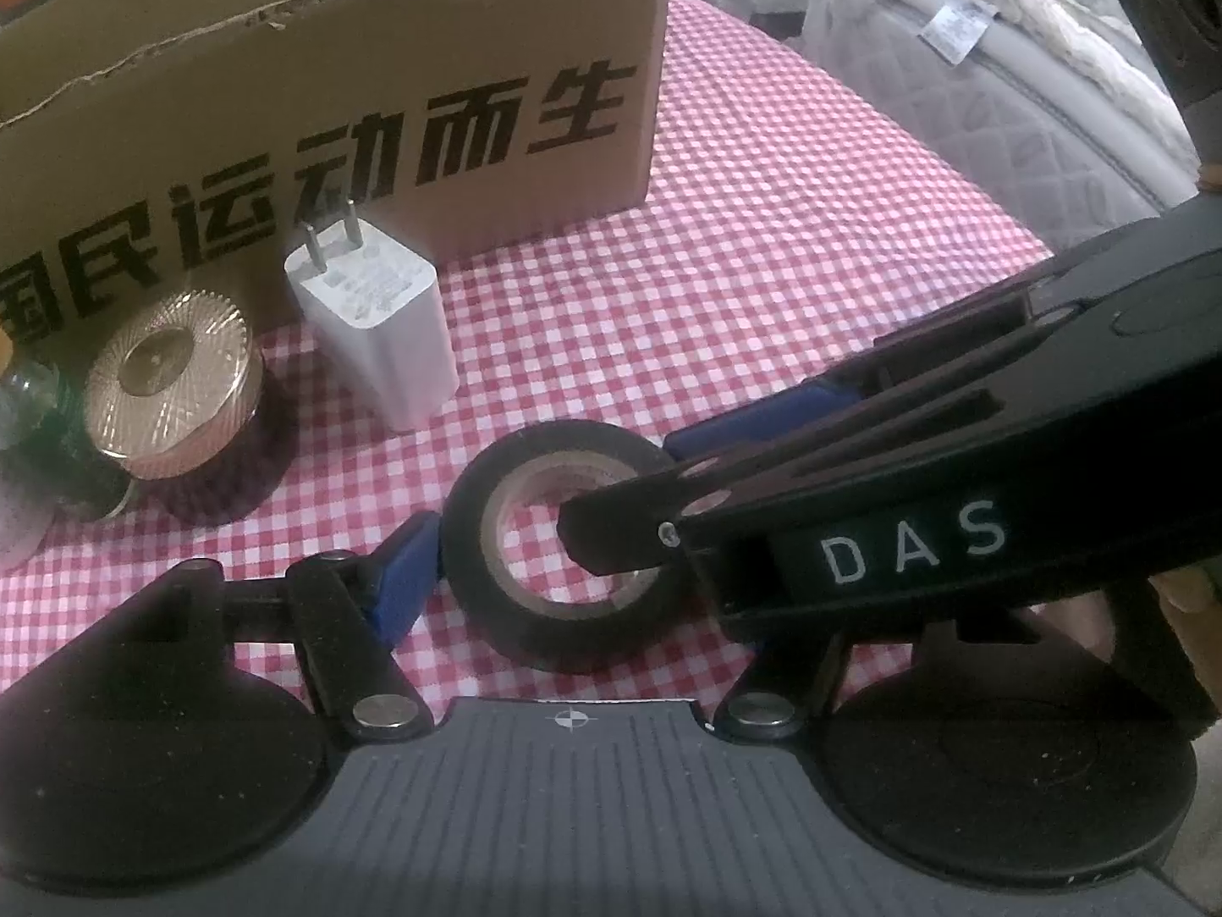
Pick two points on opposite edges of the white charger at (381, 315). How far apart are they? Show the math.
Actual span ≈ 6.4 cm
Edge pixels: (330, 222), (437, 414)
Span in the image = √((437 - 330)² + (414 - 222)²) = 220 px
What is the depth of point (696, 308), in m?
0.213
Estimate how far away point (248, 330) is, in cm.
15.2
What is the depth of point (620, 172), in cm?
22.6
